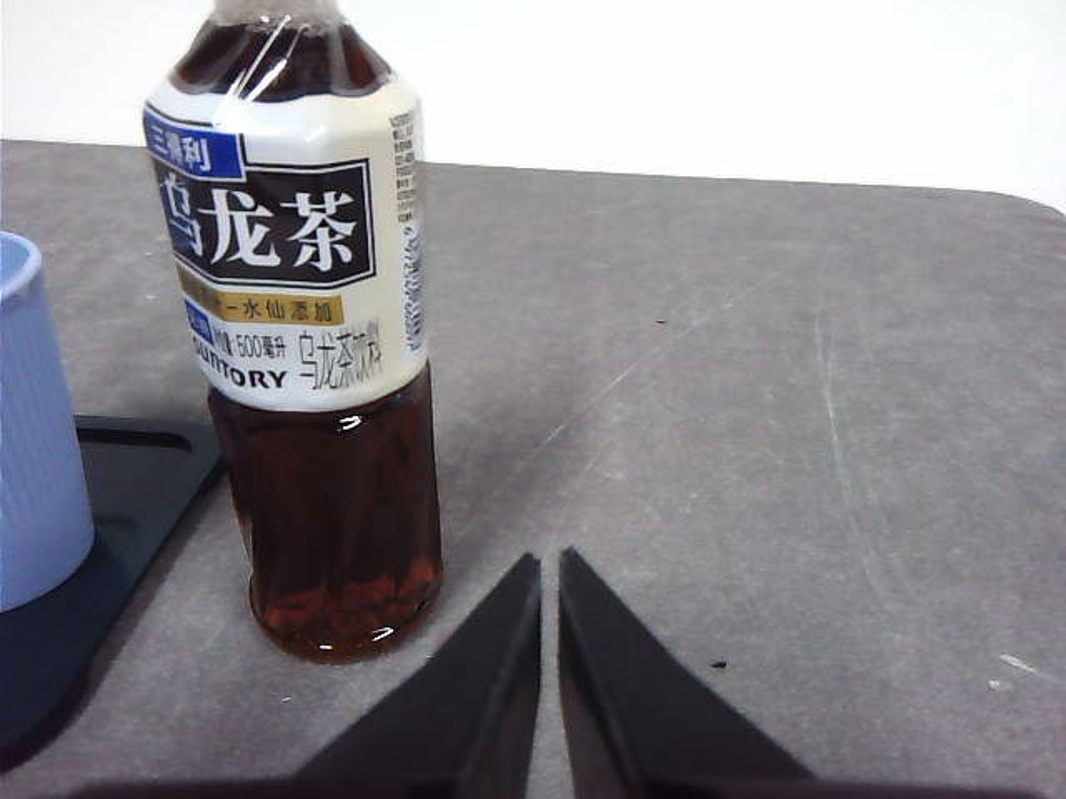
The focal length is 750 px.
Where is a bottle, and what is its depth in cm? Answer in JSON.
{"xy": [283, 125], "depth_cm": 15.4}
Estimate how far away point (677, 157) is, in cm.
67.7
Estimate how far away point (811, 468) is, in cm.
34.2
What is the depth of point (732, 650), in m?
0.256
